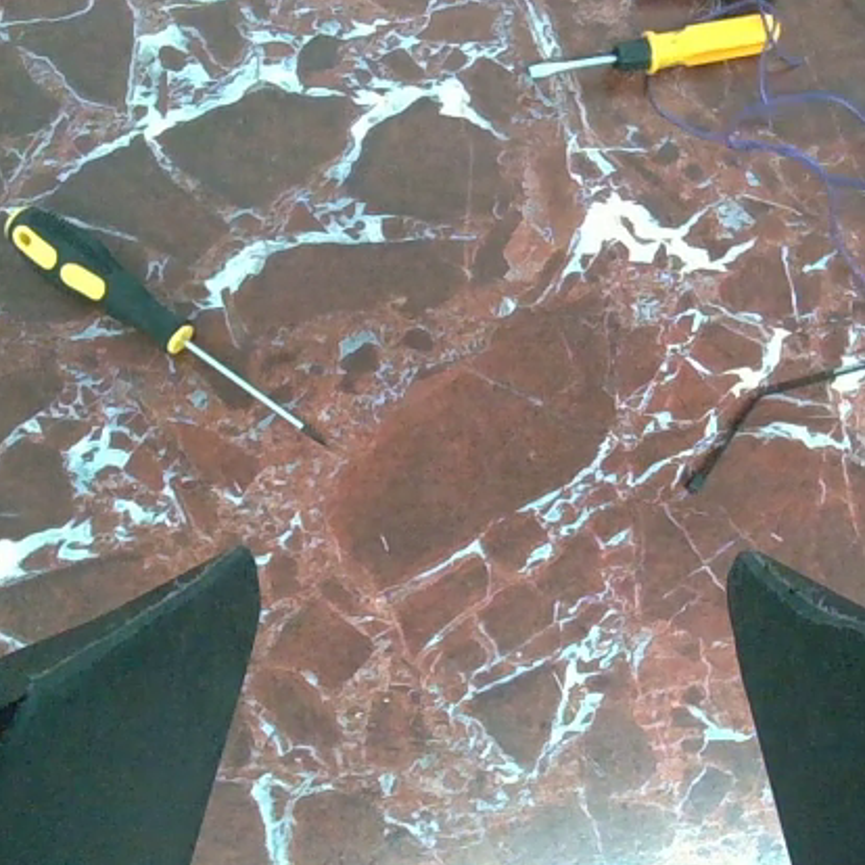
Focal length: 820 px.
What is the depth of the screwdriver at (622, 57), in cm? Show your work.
Physical span ≈ 12.8 cm
Edge pixels: (531, 74), (778, 29)
Span in pixels = √((778 - 531)² + (74 - 29)²) = 251 px
Depth = focal length · physical span / span in pixels = 820 · 12.8 / 251 = 41.8 cm
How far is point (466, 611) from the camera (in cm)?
34.7
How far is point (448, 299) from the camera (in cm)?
37.0
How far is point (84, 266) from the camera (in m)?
0.330
